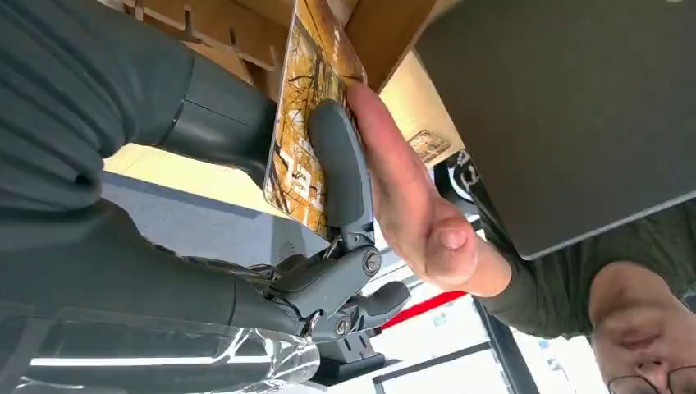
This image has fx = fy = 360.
The spot at pixel (620,205) is at a depth of 20 centimeters.
The distance between the lens and the spot at pixel (621,169) is 20 centimeters.
Taking depth into account, the spot at pixel (621,169) and the spot at pixel (620,205) are 2 centimeters apart.
